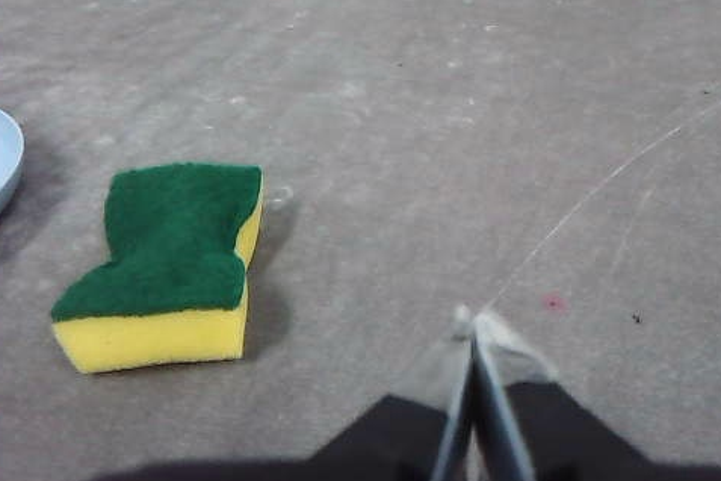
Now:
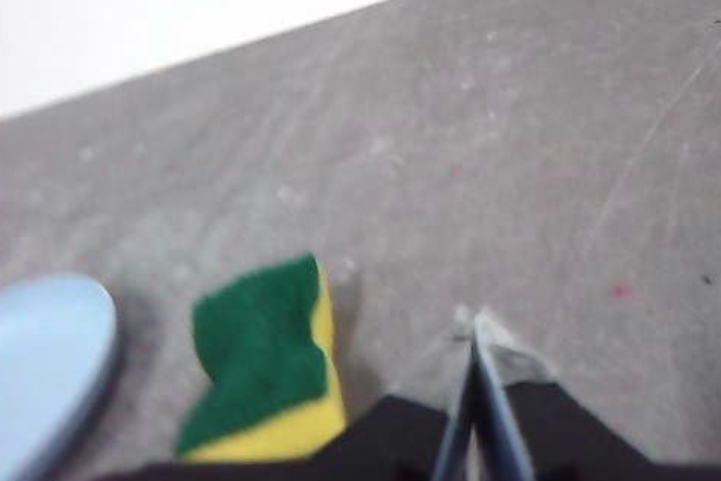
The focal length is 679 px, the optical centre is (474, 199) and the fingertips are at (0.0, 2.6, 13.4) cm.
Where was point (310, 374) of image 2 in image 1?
[226, 282]
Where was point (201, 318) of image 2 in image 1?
[121, 191]
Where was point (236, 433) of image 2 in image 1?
[129, 316]
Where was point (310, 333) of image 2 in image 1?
[235, 243]
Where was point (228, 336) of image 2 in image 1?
[145, 217]
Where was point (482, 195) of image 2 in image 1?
[443, 172]
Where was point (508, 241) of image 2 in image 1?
[457, 222]
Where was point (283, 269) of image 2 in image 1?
[224, 173]
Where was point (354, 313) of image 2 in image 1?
[280, 239]
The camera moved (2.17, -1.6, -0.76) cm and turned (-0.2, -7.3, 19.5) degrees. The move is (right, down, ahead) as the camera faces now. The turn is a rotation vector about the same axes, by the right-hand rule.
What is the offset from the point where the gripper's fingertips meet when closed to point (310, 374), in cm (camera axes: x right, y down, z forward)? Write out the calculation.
Same point in image 1: (226, 282)
Lens distortion: small
With the camera's turn undone = (226, 282) rotated by (0.2, 7.3, -19.5) degrees = (358, 338)
Shift in x = 358 − 310 = 48 px
Pixels from centre = 358 − 474 = -116 px
Depth = (focal length × move right − pixels from centre × move ahead) / shift = (679 × 2.17 − (-116) × (-0.76)) / 48 = (1473.43 − 88.16) / 48 = 1385.27 / 48 = 28.9 cm
Right of the camera = (x − centre x) × depth / focal length = (310 − 474) × 28.9 / 679 = -7.0 cm
Down from the camera = (y − centre y) × depth / focal length = (374 − 199) × 28.9 / 679 = 7.4 cm
From the fingertips = (right, down, depth) − fingertips = (-7.0, 7.4, 28.9) − (0.0, 2.6, 13.4) = (-7.0, 4.8, 15.5) cm
If I closed now, would that point be between the fingertips? no
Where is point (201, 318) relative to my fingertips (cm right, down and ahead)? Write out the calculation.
Same point in image 1: (121, 191)
Lens distortion: small
With the camera's turn undone = (121, 191) rotated by (0.2, 7.3, -19.5) degrees = (239, 287)
Shift in x = 239 − 201 = 38 px
Pixels from centre = 239 − 474 = -235 px
Depth = (focal length × move right − pixels from centre × move ahead) / shift = (679 × 2.17 − (-235) × (-0.76)) / 38 = (1473.43 − 178.6) / 38 = 1294.83 / 38 = 34.1 cm
Right of the camera = (x − centre x) × depth / focal length = (201 − 474) × 34.1 / 679 = -13.7 cm
Down from the camera = (y − centre y) × depth / focal length = (318 − 199) × 34.1 / 679 = 6.0 cm
From the fingertips = (right, down, depth) − fingertips = (-13.7, 6.0, 34.1) − (0.0, 2.6, 13.4) = (-13.7, 3.4, 20.7) cm
If I closed now, would that point be between the fingertips? no
